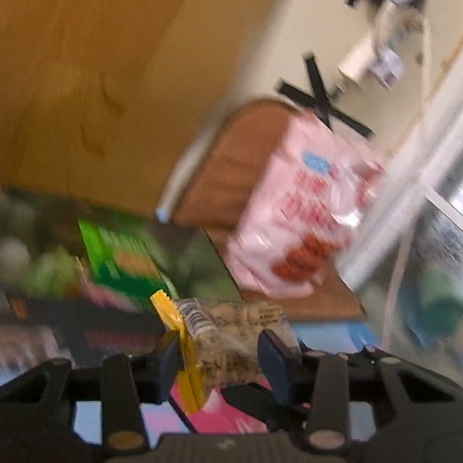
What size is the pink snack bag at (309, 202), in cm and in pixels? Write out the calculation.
Physical size ≈ 22.9 cm
Endpoints: (262, 292), (344, 137)
Size in the image = √((344 − 262)² + (292 − 137)²) = 175 px
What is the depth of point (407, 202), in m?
0.604
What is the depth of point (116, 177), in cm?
36.3
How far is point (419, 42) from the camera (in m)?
0.415
